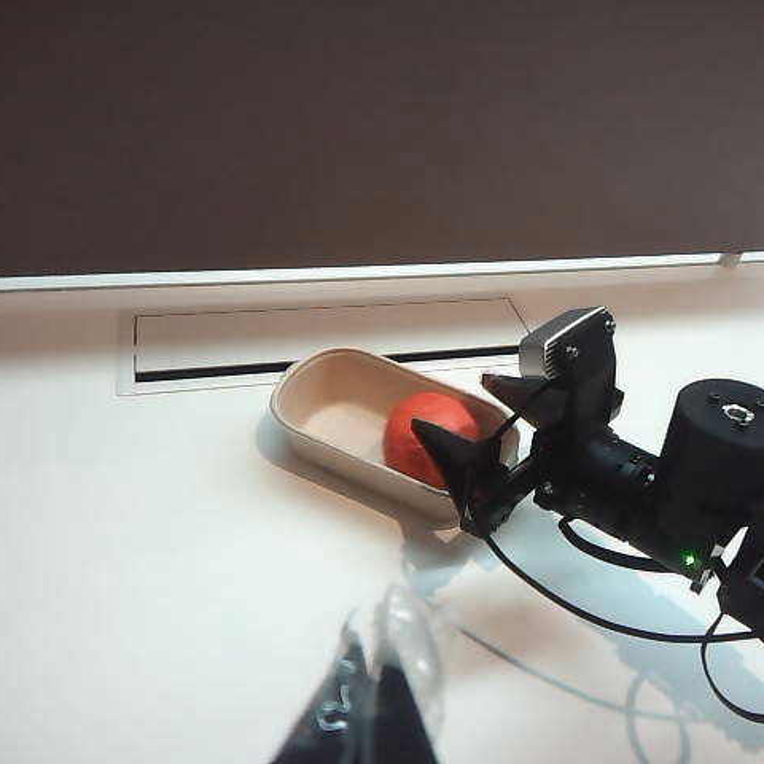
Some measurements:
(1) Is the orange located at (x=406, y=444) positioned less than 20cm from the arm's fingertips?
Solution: Nope.
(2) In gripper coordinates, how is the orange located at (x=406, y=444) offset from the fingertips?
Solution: Left: 1.8cm; down: 21.4cm; forward: 37.4cm.
